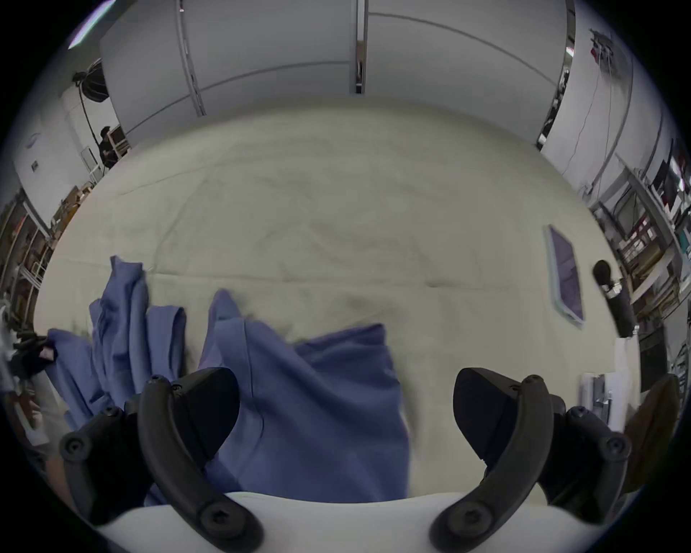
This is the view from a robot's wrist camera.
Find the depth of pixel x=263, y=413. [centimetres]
11.3cm.
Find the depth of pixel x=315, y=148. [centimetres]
26.0cm.
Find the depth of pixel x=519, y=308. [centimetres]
15.0cm.
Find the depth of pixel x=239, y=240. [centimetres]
17.9cm.
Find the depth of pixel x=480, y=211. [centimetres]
20.7cm.
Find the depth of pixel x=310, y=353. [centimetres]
13.4cm.
